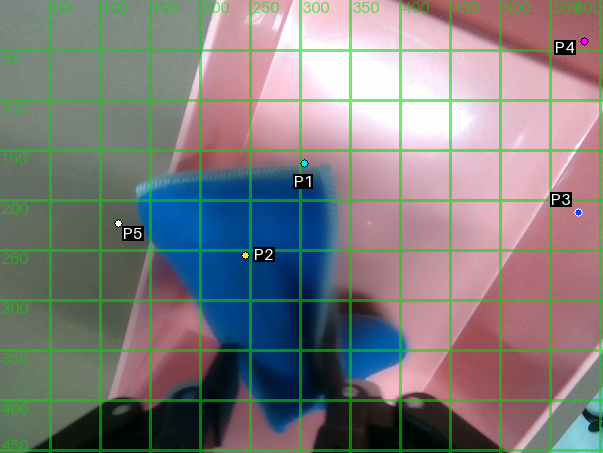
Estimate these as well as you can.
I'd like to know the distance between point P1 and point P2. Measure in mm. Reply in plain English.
In the real scene, point P1 and point P2 are separated by 138 mm, point to point.

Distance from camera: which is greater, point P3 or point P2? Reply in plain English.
As for point P3 and point P2, the farther away is point P3.

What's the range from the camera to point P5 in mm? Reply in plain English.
The estimated depth of point P5 from the camera is 302 mm.

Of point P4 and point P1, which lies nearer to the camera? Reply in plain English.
The nearer to the camera, of point P4 and point P1, is point P4.

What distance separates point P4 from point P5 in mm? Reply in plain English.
Straight-line distance, point P4 to point P5: 338 mm.

